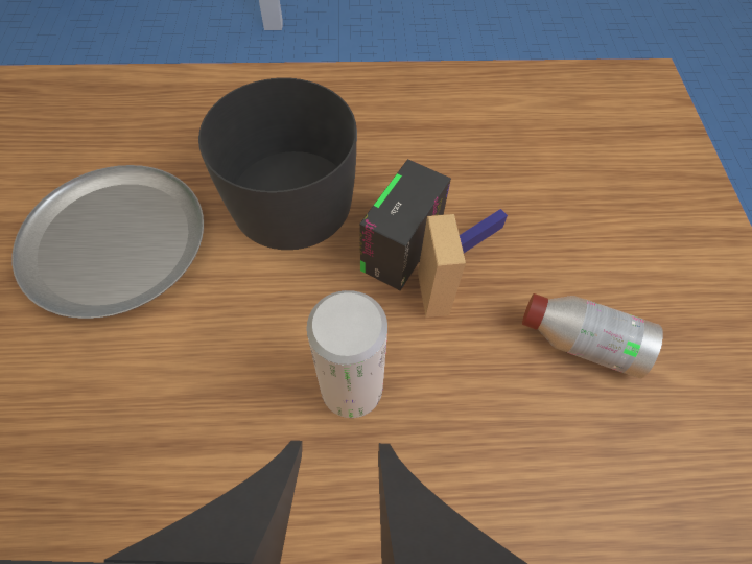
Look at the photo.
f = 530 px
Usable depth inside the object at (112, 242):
0.4 inches
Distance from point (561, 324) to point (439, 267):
4.8 inches
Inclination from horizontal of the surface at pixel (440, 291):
90°
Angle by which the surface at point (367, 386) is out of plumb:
0°
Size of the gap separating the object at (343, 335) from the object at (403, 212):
3.1 inches
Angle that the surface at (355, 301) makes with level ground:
0°
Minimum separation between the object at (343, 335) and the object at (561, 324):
5.3 inches
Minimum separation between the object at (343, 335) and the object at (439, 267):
2.8 inches
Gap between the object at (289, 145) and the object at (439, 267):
3.4 inches
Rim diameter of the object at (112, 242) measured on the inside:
7.0 inches
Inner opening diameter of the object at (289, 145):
5.4 inches
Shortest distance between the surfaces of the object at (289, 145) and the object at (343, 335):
4.7 inches
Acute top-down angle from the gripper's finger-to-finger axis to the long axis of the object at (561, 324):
21°
